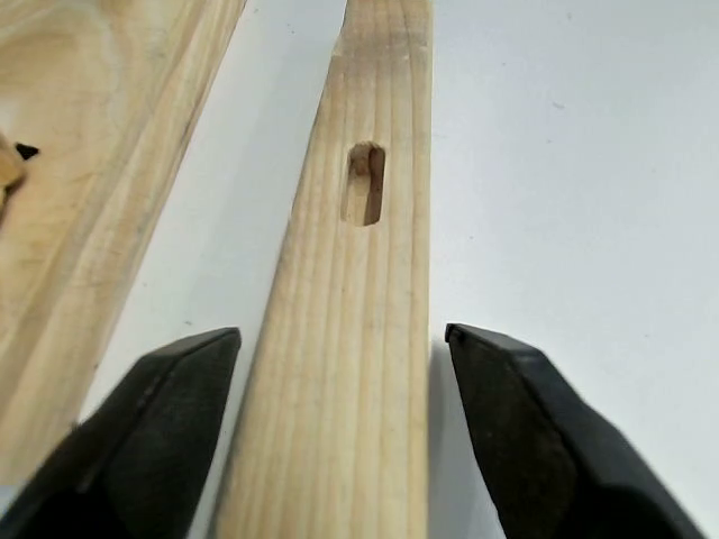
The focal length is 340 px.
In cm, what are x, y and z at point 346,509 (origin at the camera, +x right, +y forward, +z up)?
(-0.2, 7.0, -4.4)

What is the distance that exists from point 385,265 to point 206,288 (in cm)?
6.5

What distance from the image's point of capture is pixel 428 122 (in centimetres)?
10.9

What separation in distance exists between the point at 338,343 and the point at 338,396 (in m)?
0.013

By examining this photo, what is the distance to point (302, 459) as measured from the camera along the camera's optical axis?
7.6 cm

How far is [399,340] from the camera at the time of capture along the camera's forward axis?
0.274 ft

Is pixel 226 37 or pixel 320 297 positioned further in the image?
pixel 226 37

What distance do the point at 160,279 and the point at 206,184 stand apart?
4.2cm

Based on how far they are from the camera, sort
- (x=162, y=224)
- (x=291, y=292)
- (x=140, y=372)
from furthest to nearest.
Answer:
(x=162, y=224) > (x=291, y=292) > (x=140, y=372)

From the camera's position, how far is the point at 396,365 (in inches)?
3.18

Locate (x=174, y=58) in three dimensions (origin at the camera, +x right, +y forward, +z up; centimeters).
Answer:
(-7.6, 14.3, 10.0)

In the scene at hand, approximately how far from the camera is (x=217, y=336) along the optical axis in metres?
0.086

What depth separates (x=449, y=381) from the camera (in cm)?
10.5

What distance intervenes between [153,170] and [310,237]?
0.077 metres

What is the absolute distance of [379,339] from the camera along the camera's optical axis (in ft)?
0.275

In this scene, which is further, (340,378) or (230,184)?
(230,184)

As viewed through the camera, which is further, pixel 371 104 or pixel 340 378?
pixel 371 104

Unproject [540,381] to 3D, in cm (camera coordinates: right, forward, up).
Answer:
(3.5, 6.5, -1.6)

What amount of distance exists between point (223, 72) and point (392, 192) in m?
0.121

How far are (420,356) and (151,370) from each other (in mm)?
58

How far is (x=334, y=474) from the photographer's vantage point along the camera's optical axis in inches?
2.85

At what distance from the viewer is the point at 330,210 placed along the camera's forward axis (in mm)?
102

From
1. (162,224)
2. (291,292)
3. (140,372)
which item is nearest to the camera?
(140,372)
